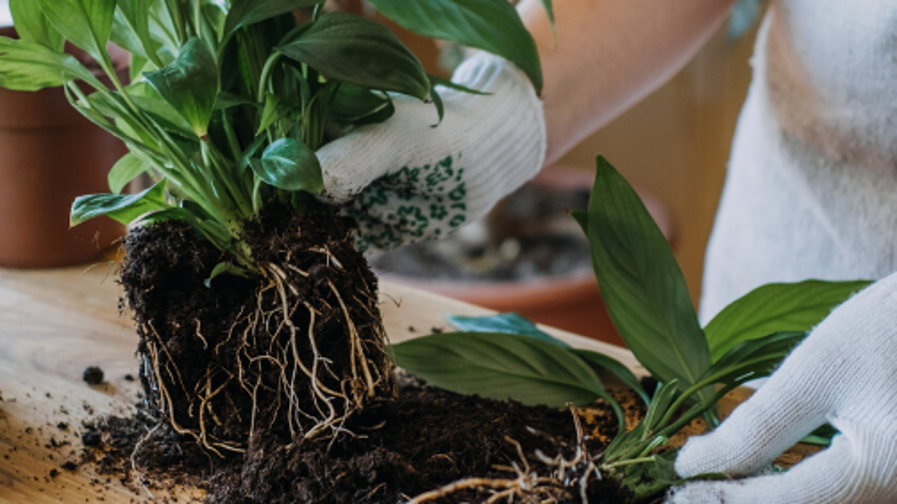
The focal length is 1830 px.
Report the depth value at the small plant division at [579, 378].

The distance from the camera to the small plant division at [579, 378] is 86 centimetres.

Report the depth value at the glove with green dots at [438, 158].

The distance from the camera to the glove with green dots at [438, 158] is 89 centimetres.

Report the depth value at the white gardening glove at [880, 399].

The distance from the camera to the white gardening glove at [880, 399] is 74 centimetres.

